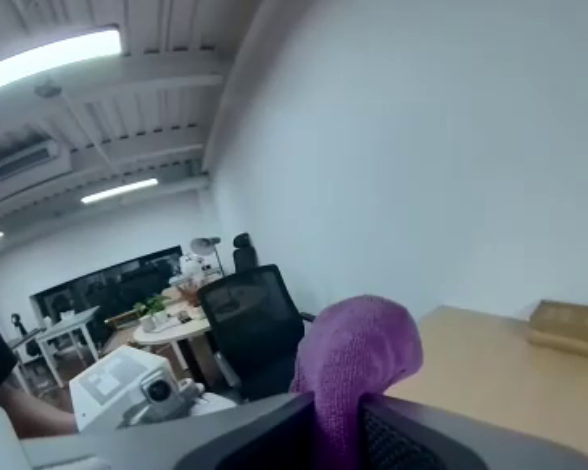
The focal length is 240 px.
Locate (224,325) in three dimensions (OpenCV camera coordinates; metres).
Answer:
(-0.364, 0.451, 1.186)

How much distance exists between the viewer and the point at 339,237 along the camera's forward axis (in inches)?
50.99

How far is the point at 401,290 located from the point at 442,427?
100.1 centimetres

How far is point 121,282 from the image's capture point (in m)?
4.136

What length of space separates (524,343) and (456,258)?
1.146 feet

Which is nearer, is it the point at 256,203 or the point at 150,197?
the point at 256,203

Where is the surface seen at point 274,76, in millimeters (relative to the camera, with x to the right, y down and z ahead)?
(-156, -1054, 1540)

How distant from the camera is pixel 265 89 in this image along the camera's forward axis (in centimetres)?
169.5

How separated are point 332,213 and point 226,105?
1.865 metres

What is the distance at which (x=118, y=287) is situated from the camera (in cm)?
409.2

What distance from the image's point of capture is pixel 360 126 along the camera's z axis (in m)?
0.979

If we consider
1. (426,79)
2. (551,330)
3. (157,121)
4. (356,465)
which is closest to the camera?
(356,465)

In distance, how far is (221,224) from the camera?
4123 millimetres

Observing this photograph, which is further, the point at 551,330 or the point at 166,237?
the point at 166,237

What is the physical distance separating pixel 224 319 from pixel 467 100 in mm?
1341

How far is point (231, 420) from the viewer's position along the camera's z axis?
70mm

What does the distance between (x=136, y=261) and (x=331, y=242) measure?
4.366m

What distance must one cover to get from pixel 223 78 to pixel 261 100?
0.685 m

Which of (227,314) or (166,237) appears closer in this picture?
(227,314)

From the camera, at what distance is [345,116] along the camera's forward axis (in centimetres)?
104.3

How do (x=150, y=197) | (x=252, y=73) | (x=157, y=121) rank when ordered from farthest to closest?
(x=150, y=197)
(x=157, y=121)
(x=252, y=73)

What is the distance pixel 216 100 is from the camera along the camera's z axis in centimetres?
299.2

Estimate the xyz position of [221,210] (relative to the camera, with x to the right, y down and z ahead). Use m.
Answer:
(-1.152, -0.407, 3.939)
